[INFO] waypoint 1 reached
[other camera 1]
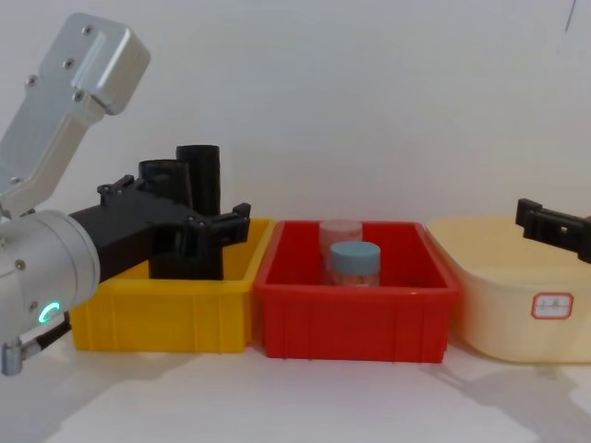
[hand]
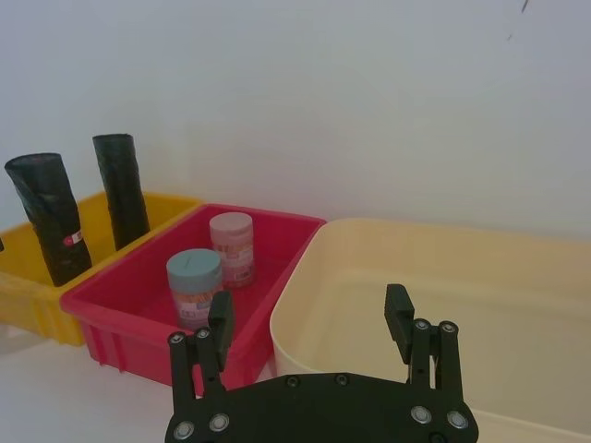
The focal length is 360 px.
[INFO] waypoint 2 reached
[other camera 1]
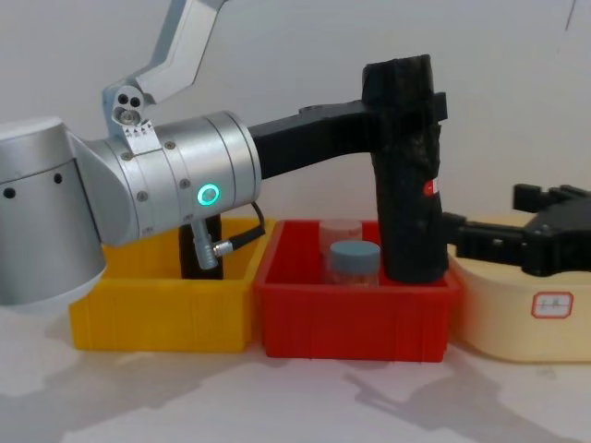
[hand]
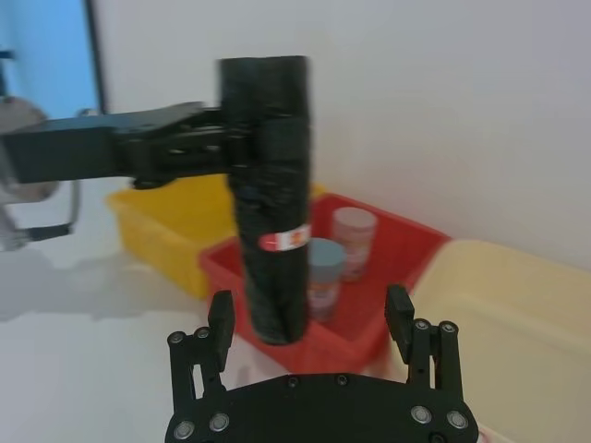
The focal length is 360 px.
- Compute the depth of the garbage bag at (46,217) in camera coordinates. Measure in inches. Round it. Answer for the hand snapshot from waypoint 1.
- It's 14 inches away.
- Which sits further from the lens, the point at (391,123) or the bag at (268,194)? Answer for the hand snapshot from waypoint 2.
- I'd go with the point at (391,123).
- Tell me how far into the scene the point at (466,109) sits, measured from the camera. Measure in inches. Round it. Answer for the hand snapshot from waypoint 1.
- Close to 15 inches.
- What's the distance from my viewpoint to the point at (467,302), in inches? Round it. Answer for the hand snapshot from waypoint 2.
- That's 17 inches.
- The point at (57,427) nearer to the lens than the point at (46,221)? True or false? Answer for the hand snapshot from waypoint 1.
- true
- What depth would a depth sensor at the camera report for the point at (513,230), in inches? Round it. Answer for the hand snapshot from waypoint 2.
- Close to 17 inches.
